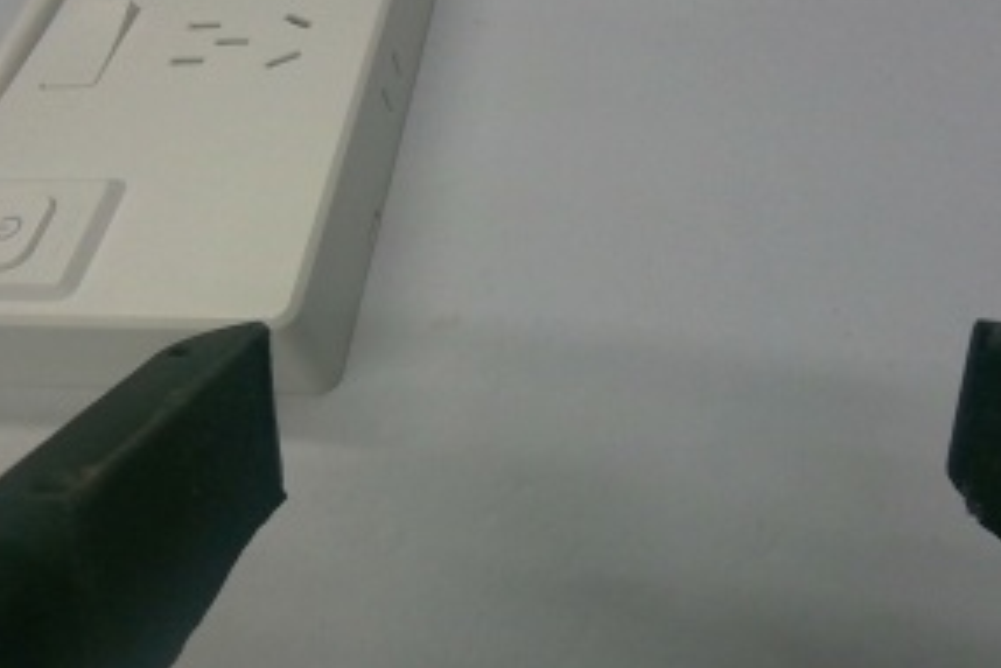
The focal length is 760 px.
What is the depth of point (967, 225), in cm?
16.2
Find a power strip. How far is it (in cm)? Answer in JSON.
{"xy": [152, 211], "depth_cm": 14.9}
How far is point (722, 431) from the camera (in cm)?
14.0
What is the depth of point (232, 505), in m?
0.081
